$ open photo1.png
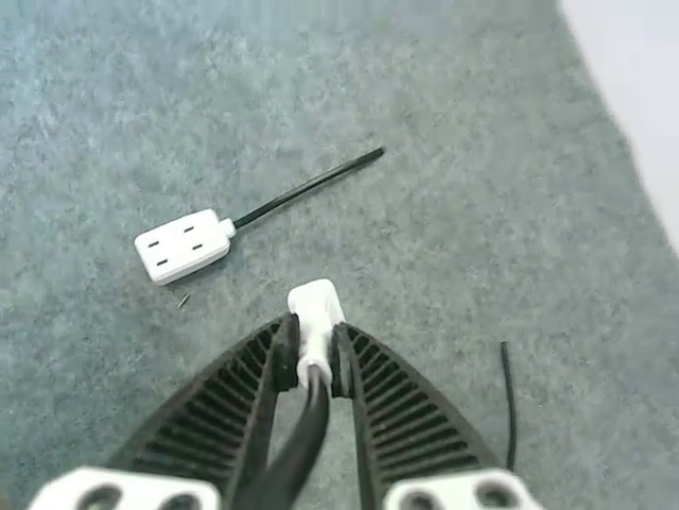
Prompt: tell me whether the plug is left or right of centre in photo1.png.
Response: left

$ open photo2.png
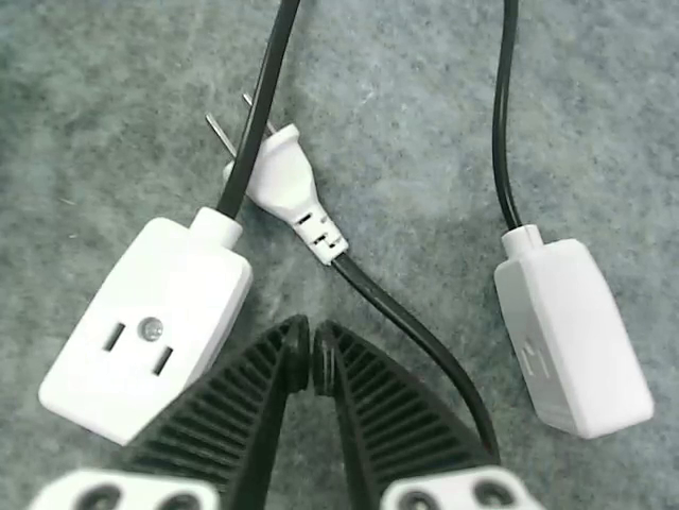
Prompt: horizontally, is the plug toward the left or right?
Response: right

